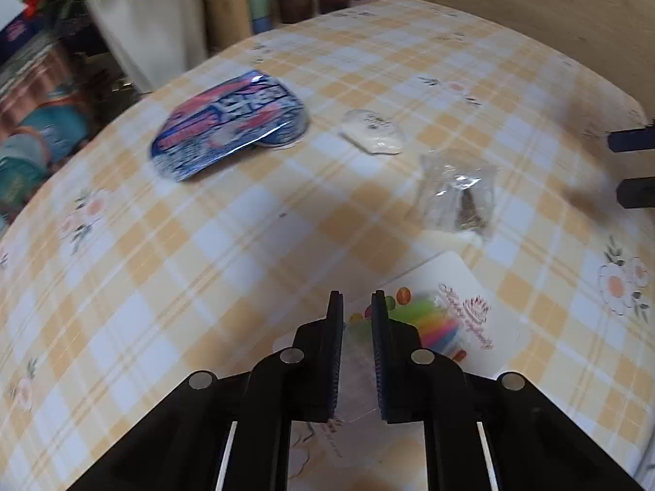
Prompt: Quick one: tapping the blue snack wrapper at pixel (231, 124) to move it farther from the small white packet at pixel (374, 132). left or right side, as seen in the image?
Response: Right.

Prompt: If a text caption were centered exactly between the blue snack wrapper at pixel (231, 124) and the candle card at pixel (447, 322), on which side of the caption would the blue snack wrapper at pixel (231, 124) be: left or right?
Response: Left.

